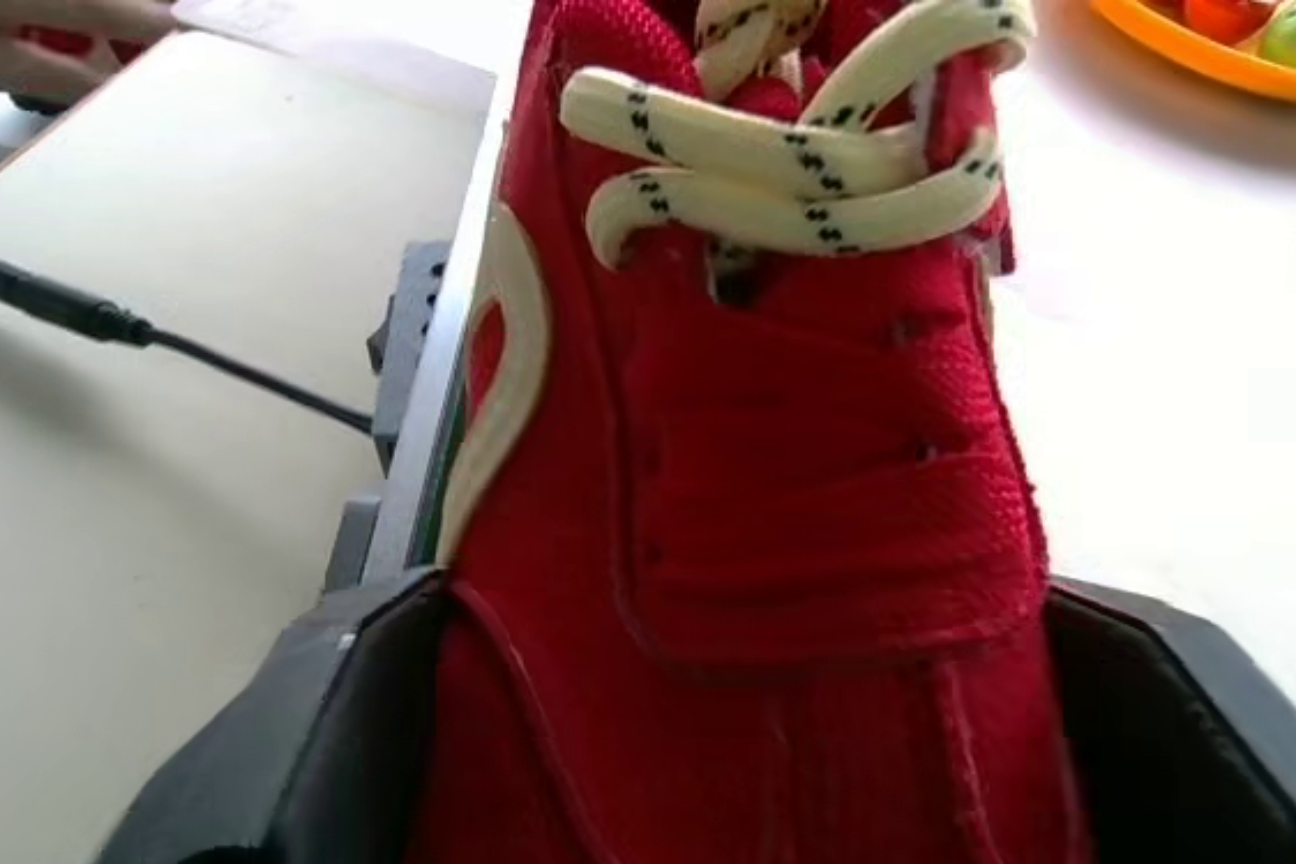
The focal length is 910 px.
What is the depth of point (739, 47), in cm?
8.4
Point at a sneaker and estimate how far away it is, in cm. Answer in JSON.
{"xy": [752, 772], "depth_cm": 7.5}
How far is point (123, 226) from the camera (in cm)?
23.1
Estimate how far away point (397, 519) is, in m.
0.133
